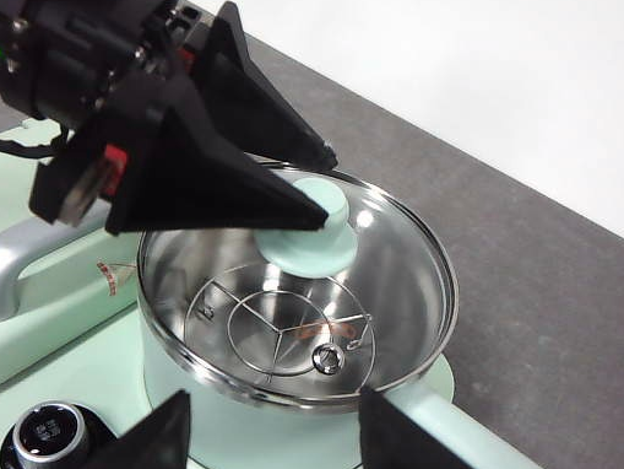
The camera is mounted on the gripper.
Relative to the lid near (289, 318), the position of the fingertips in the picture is lower.
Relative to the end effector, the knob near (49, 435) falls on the left.
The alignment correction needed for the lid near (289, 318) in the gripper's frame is 0.9 centimeters right and 7.0 centimeters down.
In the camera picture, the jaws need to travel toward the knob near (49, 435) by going down.
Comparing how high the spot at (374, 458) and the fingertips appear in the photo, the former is lower.
